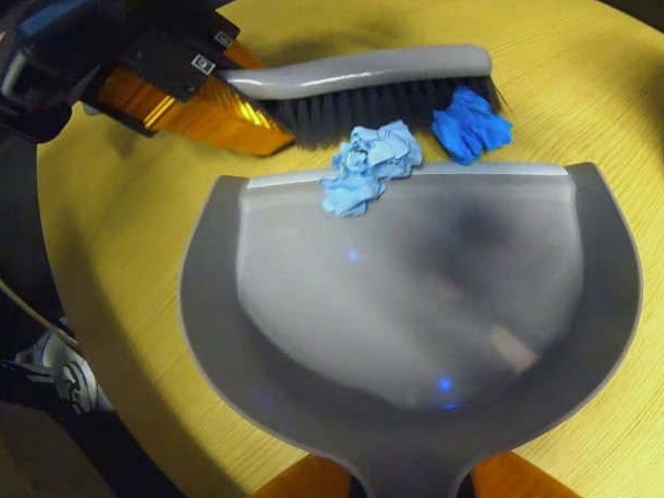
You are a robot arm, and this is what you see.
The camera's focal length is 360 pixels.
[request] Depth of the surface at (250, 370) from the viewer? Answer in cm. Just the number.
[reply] 14.6
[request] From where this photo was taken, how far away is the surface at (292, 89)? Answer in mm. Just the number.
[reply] 172
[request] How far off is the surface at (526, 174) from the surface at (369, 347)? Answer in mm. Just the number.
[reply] 132
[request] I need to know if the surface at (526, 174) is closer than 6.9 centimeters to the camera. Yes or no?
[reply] No
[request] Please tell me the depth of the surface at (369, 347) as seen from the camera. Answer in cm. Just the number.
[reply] 15.9
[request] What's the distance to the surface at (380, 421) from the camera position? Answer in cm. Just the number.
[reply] 13.3
